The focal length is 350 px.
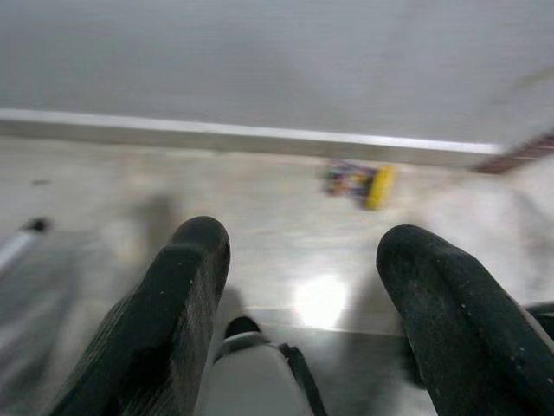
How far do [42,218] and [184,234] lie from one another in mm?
787

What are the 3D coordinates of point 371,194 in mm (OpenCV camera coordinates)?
(165, -22, 629)

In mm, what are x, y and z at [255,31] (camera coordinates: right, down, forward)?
(-24, -185, 374)

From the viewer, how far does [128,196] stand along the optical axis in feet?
2.410

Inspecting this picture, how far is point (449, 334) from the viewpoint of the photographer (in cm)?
6.8

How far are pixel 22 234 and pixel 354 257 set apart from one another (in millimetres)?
626

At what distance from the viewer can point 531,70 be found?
408 mm

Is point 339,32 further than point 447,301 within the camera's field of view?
Yes

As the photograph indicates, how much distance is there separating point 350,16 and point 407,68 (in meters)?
0.114

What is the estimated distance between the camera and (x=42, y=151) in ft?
2.554

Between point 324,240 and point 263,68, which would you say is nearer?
point 263,68

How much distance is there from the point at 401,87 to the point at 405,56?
68mm

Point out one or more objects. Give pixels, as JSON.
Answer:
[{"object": "skirting", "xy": [243, 135]}]

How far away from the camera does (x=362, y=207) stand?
691 millimetres

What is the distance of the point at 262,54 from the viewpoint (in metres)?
0.412

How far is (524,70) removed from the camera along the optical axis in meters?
0.409

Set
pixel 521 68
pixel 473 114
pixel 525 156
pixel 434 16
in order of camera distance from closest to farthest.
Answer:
pixel 434 16 → pixel 521 68 → pixel 473 114 → pixel 525 156

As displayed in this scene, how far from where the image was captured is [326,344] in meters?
0.650
